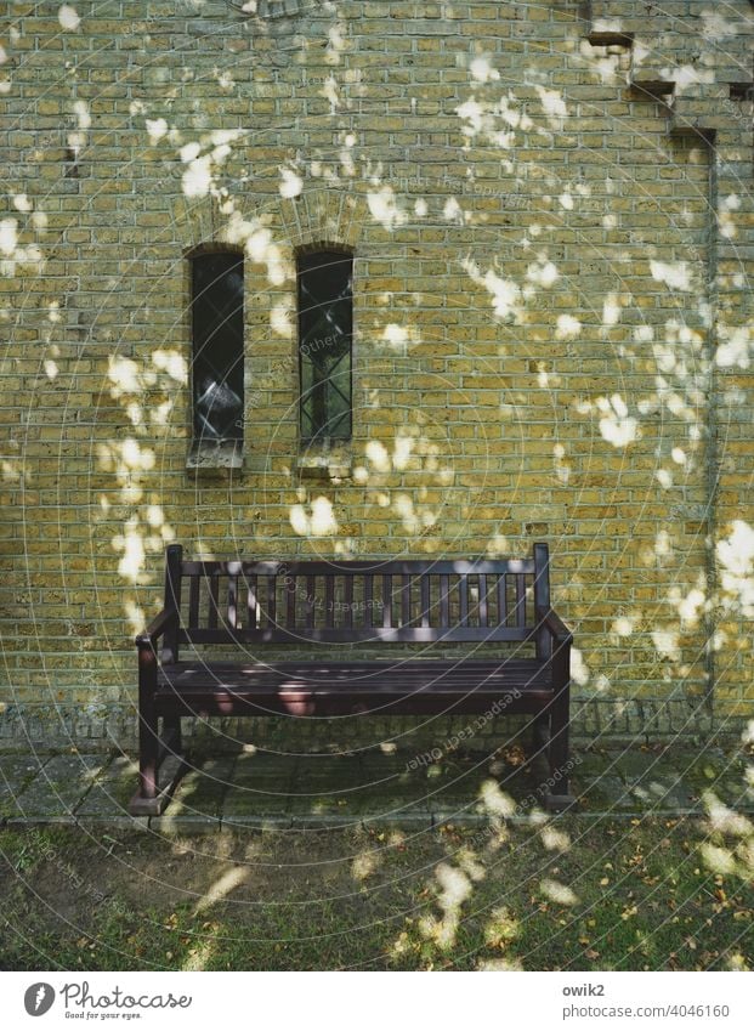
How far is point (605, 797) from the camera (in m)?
4.211
